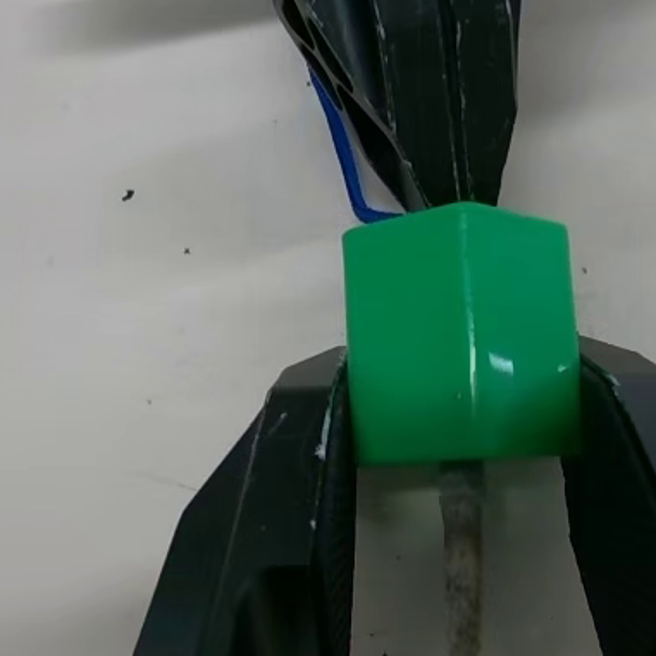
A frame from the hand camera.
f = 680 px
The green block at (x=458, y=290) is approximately 27 millimeters in width.
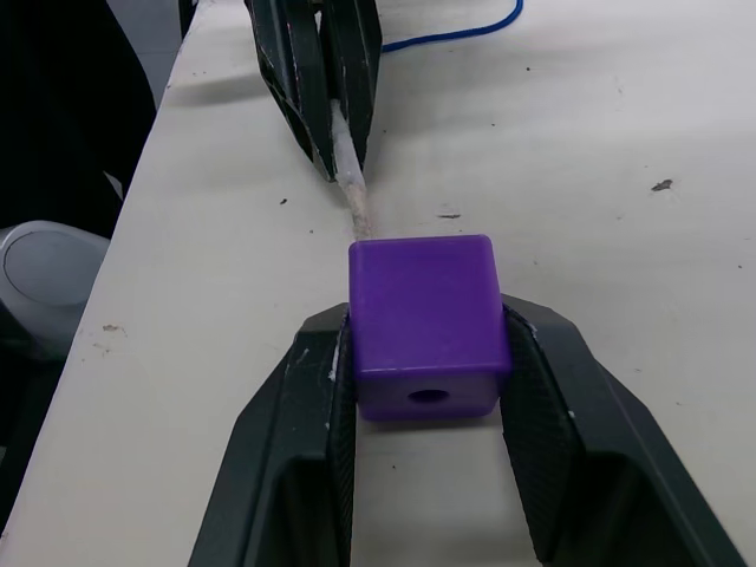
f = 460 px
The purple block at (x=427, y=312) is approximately 26 millimeters in width.
